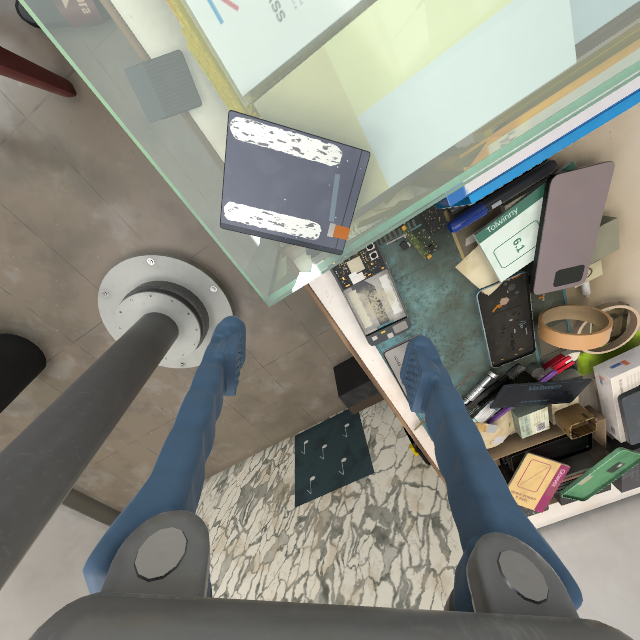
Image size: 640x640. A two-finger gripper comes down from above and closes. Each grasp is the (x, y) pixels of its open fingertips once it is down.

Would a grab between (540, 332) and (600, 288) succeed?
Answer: No

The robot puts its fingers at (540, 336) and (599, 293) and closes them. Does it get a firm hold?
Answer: No

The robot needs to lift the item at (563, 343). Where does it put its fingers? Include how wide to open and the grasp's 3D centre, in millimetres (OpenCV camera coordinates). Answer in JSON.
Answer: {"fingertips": [[551, 350], [609, 309]], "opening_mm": 90, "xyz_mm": [381, 15, 410]}

